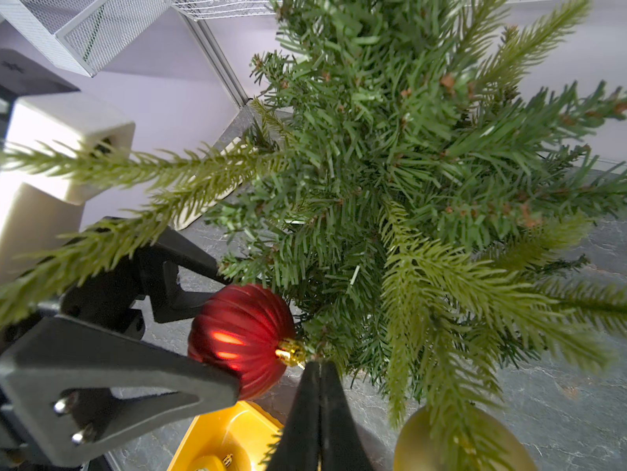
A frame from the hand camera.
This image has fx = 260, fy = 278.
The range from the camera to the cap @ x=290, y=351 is 0.13 meters.
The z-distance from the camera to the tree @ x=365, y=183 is 0.15 meters.
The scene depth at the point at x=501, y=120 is 0.12 meters.
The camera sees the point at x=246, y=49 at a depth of 0.62 meters.
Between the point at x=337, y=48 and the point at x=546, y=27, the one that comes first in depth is the point at x=337, y=48.
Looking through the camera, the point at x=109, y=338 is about 0.11 meters away.
